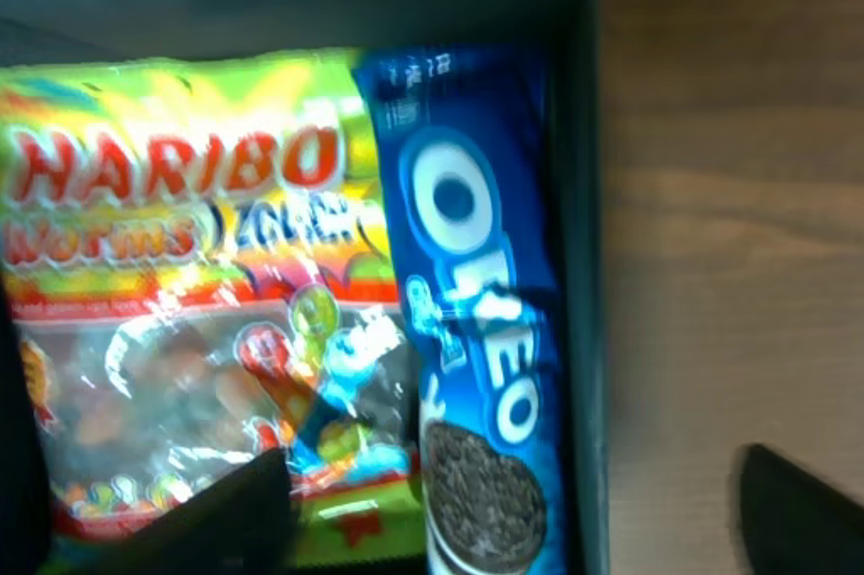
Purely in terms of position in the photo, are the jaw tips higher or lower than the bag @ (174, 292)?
Lower.
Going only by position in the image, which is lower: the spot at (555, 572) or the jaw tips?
The spot at (555, 572).
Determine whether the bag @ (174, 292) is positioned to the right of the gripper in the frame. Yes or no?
No.
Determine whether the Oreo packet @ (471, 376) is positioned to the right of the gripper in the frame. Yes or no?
No.
